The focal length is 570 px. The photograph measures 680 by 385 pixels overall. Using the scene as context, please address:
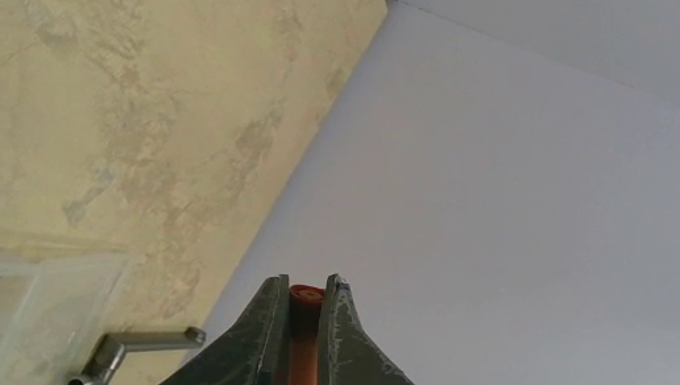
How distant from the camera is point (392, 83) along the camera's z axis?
0.86 metres

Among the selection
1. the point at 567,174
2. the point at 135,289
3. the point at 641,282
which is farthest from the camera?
the point at 567,174

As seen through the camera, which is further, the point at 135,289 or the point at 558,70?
the point at 558,70

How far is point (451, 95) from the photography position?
84.0cm

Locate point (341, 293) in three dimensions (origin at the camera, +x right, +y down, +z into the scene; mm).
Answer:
(0, 24, 133)

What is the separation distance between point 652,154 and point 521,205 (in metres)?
0.19

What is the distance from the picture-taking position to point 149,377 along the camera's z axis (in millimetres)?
728

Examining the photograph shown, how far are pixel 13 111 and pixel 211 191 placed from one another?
28.7 centimetres

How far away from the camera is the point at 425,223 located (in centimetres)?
79.1

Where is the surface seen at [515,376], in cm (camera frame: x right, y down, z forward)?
(22.3, 23.3, 71.2)

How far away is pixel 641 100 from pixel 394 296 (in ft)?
1.43

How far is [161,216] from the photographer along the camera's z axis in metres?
0.59

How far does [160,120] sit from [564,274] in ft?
1.76

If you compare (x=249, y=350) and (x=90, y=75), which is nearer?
(x=249, y=350)

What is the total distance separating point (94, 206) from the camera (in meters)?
0.50

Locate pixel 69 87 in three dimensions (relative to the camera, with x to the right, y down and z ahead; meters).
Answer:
(-0.199, -0.077, 0.415)

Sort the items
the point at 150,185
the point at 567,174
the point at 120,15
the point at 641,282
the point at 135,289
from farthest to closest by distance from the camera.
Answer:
the point at 567,174 > the point at 641,282 > the point at 135,289 > the point at 150,185 > the point at 120,15

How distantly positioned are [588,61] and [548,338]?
0.38 meters

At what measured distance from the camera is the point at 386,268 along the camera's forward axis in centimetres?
78.4

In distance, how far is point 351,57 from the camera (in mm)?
832

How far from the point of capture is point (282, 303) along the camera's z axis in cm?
12.3

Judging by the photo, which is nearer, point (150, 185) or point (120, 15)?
point (120, 15)

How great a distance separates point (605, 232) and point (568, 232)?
0.151ft
